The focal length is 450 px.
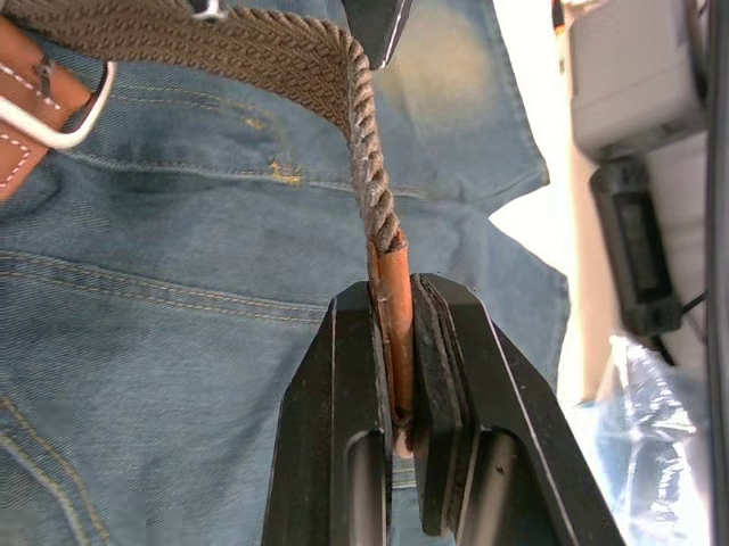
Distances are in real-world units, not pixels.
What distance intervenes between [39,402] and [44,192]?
86 millimetres

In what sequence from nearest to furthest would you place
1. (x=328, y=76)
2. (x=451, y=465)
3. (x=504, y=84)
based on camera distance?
(x=451, y=465)
(x=328, y=76)
(x=504, y=84)

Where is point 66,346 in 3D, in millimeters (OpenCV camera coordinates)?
(-122, 33, 182)

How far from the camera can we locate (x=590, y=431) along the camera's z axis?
1.349 feet

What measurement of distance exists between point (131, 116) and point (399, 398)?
20.3 centimetres

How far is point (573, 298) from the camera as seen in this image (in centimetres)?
47.1

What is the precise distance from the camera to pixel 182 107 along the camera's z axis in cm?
22.6

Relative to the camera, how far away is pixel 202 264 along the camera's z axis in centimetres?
22.3

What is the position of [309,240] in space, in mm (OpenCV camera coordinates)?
(-31, -16, 258)

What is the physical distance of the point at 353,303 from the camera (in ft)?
0.261

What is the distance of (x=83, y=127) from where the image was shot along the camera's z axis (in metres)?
0.188

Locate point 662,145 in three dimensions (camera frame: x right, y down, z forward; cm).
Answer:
(34.4, -14.1, 50.8)

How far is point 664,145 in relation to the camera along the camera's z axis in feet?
1.666

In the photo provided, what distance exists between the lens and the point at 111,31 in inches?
6.01

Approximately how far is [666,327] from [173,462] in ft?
1.730

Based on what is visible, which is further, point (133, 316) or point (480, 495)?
point (133, 316)

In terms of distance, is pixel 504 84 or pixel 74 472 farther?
pixel 504 84

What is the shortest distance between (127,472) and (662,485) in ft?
1.312

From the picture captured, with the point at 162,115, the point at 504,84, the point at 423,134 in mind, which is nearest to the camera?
the point at 162,115

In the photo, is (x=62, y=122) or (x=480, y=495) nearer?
(x=480, y=495)

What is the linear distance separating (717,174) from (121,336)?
48.8cm

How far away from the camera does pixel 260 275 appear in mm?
241

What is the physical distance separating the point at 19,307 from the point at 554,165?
1.622 ft
